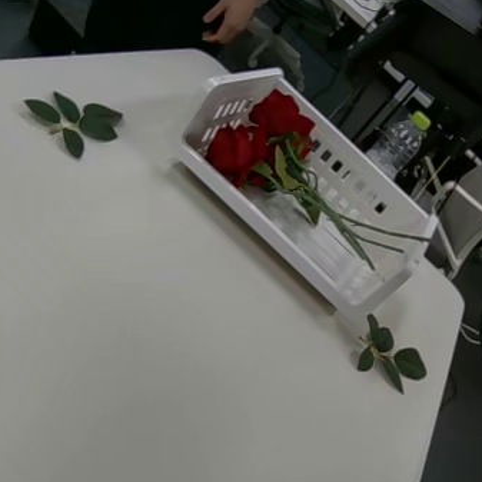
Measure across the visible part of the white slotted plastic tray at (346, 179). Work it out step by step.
Physical span ~ 35.8 cm
Edges: (204, 92), (405, 281)
Apparent span = sqrt((405 - 204)**2 + (281 - 92)**2) = 276 px
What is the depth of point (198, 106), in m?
0.733
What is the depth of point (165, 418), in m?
0.502
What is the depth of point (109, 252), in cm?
59.5
